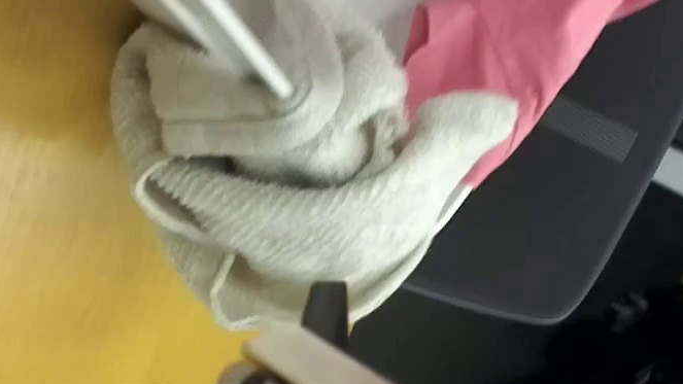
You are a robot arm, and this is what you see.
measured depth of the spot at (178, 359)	22.4 inches
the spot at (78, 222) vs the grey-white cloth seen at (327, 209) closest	The grey-white cloth seen at (327, 209)
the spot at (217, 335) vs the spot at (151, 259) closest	The spot at (151, 259)
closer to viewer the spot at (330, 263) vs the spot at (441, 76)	The spot at (330, 263)
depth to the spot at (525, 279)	28.6 inches
